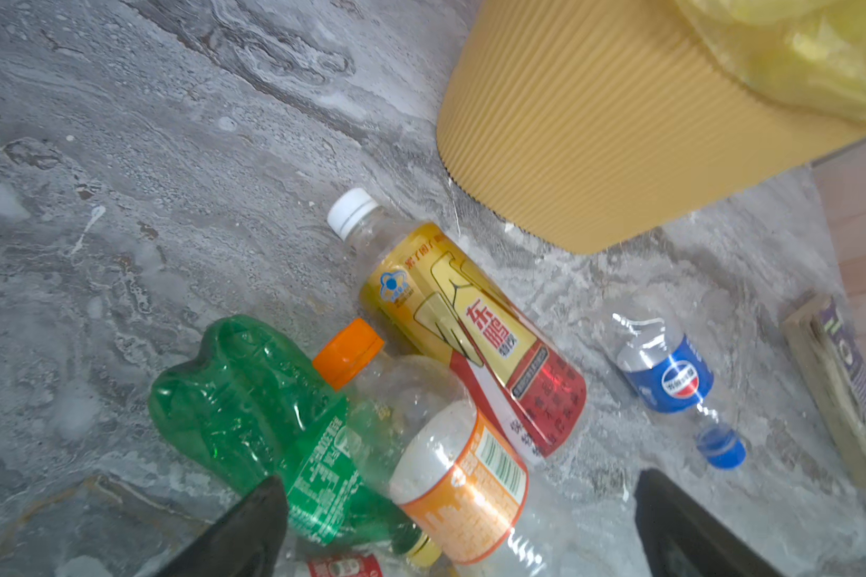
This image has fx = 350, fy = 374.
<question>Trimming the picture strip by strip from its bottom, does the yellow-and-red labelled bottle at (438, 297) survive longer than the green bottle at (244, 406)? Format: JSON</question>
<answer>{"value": "yes"}</answer>
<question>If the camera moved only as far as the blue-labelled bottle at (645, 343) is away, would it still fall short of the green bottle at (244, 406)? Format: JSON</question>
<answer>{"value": "no"}</answer>
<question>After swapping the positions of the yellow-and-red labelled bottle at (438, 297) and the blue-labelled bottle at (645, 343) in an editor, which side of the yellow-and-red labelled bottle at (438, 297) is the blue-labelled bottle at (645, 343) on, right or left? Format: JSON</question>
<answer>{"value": "left"}</answer>
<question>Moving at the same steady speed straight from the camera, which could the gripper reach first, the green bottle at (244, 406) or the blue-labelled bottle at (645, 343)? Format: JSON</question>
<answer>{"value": "the green bottle"}</answer>
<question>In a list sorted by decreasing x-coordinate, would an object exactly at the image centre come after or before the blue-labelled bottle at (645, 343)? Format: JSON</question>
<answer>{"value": "after"}</answer>
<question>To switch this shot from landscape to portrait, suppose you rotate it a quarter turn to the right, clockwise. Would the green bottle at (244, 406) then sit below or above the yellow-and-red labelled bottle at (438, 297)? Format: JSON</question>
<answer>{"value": "above"}</answer>
